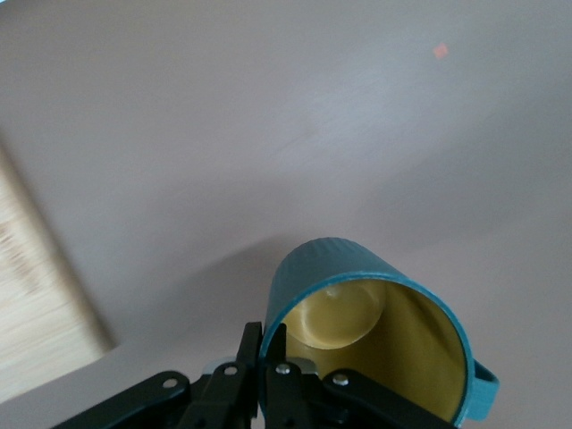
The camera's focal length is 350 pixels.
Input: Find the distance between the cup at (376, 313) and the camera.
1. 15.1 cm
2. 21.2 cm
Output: 2
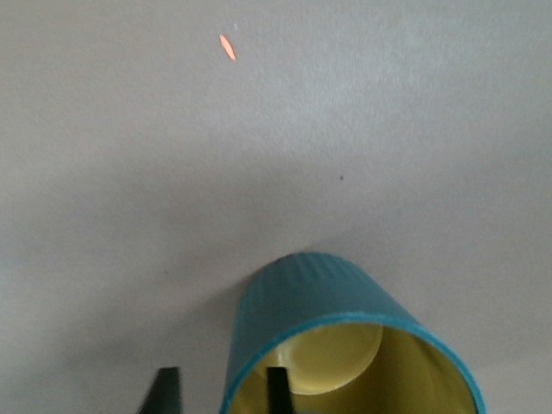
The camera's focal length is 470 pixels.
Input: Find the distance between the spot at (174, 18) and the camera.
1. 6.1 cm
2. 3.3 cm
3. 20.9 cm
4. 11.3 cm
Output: 3
